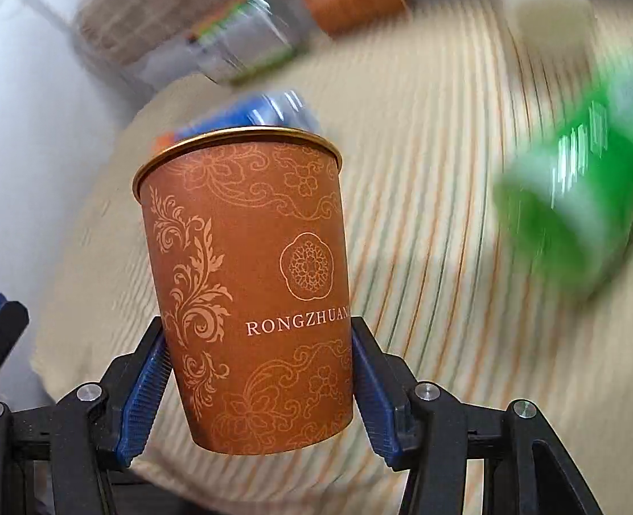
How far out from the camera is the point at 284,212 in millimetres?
87

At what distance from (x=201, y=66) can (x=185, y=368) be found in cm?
31.8

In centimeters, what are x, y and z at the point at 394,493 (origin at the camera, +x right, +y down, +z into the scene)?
(4.2, 11.2, 13.8)

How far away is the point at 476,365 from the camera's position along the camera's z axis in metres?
0.149

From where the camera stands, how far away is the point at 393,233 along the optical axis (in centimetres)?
19.8

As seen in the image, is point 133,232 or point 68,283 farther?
point 68,283

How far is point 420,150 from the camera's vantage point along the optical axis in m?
0.211

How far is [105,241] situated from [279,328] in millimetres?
349

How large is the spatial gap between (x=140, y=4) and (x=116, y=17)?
56mm

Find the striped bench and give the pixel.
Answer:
[436, 219]

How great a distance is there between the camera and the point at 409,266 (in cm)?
18.6

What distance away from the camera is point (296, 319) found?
8.7 cm

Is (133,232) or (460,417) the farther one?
(133,232)

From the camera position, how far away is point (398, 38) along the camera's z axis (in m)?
0.263

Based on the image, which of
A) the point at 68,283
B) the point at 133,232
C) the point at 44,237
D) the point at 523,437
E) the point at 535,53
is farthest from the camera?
the point at 44,237

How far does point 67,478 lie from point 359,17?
344 mm

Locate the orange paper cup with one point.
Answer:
(251, 286)

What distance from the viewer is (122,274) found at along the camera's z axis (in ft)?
0.996

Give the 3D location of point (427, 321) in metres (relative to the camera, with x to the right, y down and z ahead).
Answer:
(0.057, 0.033, 0.170)
